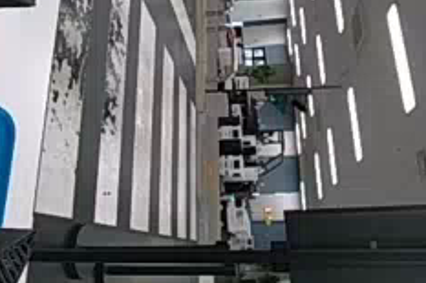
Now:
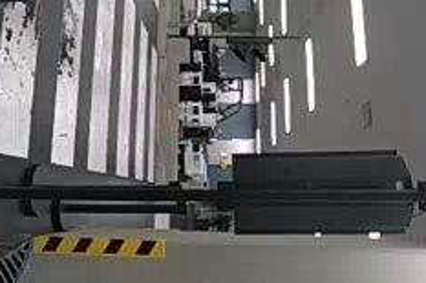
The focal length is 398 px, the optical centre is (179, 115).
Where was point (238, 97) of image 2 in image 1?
[279, 150]
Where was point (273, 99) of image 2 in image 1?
[316, 150]
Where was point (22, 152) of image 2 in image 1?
[67, 212]
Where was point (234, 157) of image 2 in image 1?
[286, 214]
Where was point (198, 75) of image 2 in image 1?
[237, 129]
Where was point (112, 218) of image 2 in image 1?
[155, 279]
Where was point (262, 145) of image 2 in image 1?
[307, 198]
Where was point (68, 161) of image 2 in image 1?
[111, 220]
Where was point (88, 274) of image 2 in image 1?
out of view
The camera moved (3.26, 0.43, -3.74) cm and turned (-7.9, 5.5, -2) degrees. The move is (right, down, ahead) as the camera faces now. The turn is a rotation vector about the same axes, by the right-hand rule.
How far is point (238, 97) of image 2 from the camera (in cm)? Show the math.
In image 1: (279, 150)
Lens distortion: small
Without the rotation = (279, 150) rotated by (7.9, -5.5, 2) degrees = (239, 98)
Shift in x = 239 - 238 = 1 px, too small to triangulate
Estimated depth: about 1042.5 cm
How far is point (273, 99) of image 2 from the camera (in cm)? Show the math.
In image 1: (316, 150)
Lens distortion: small
Without the rotation = (316, 150) rotated by (7.9, -5.5, 2) degrees = (274, 99)
Shift in x = 274 - 273 = 1 px, too small to triangulate
Estimated depth: about 954.9 cm
